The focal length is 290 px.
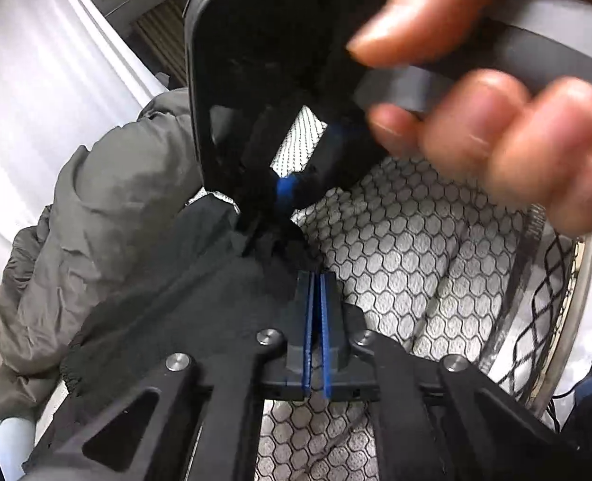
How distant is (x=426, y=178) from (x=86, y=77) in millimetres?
2026

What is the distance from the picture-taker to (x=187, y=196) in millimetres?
633

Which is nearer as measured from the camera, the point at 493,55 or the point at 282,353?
the point at 493,55

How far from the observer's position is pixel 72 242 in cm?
51.8

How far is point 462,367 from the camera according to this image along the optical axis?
72 mm

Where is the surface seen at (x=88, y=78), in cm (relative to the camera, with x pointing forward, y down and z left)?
(126.8, -95.0, 133.4)

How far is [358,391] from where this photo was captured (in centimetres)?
7.6

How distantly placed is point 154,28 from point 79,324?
152.39 inches

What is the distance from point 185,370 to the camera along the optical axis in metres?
0.075

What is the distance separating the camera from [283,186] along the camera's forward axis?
6.47 inches

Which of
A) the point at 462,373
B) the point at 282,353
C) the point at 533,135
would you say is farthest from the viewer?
the point at 282,353

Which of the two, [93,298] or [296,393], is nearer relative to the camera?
[296,393]

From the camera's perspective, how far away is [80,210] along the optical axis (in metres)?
0.525

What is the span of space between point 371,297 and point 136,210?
58.0cm

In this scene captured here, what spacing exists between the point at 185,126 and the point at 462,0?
2.254ft

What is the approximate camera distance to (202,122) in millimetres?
102

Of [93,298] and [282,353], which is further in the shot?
[93,298]

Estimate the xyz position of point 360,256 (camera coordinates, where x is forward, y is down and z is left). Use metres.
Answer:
(0.148, 0.008, -0.033)

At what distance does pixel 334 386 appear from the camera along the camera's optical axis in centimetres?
7.6

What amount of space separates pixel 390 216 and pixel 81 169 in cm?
73.6

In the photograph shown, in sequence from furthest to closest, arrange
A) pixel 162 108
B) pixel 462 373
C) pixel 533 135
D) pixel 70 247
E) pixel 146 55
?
pixel 146 55, pixel 162 108, pixel 70 247, pixel 462 373, pixel 533 135

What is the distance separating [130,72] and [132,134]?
50.13 inches

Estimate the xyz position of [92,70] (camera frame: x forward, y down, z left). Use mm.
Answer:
(1257, -999, 1310)
